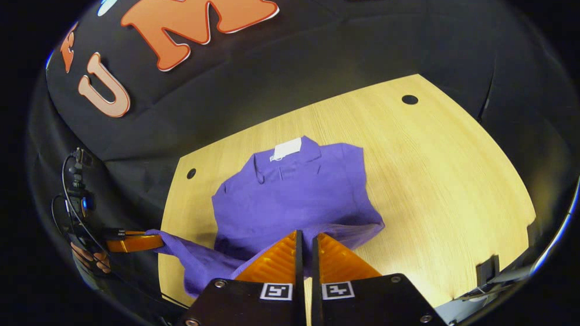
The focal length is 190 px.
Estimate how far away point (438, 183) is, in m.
0.316
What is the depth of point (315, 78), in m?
0.535
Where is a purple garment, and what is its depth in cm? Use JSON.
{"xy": [300, 191], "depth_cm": 42.5}
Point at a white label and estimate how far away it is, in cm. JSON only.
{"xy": [290, 147], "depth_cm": 52.9}
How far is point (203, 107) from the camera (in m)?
0.537
